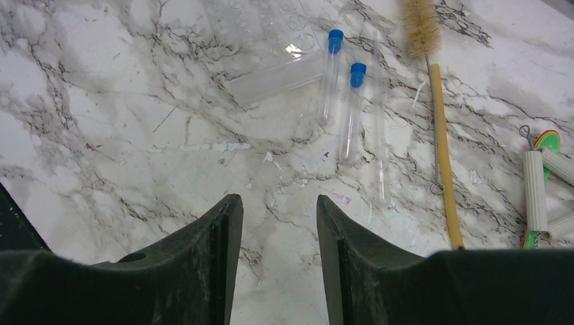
1. If y grows downward from the top of the photo, does the white cylinder @ (537, 219) have a bigger y than the tube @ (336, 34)? Return JSON.
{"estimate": "yes"}
2. If the white cylinder @ (537, 219) were turned to face away from the tube, which way would it face in the image, left or right? Return JSON.
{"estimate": "right"}
3. If the gripper's lateral error is its position minus the tube's, with leftward positive in the camera view, is that error negative or positive? Return JSON.
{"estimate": "positive"}
4. If the photo were read like a map with north at the top, which of the tube or the white cylinder @ (537, 219) would be further south? Return JSON.
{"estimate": "the white cylinder"}
